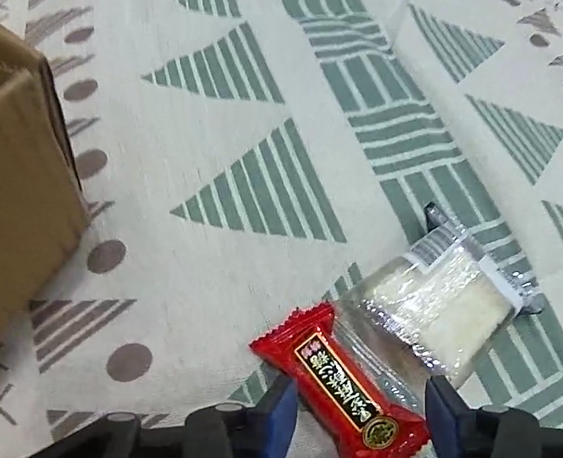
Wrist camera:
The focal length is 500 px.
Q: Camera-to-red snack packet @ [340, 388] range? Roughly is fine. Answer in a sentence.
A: Measured from the camera, the red snack packet @ [340, 388] is 17 cm away.
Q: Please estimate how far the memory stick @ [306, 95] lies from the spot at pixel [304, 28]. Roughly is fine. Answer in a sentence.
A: I can't answer that: there isn't a memory stick in the photo.
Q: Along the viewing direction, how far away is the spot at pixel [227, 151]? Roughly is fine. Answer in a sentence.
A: The camera is separated from the spot at pixel [227, 151] by 23 cm.
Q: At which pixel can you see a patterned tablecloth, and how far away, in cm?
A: [262, 106], 25 cm
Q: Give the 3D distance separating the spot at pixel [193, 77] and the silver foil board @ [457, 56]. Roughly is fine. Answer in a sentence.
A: This photo doesn't show any silver foil board.
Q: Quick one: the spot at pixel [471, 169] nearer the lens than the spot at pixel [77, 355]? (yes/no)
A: No.
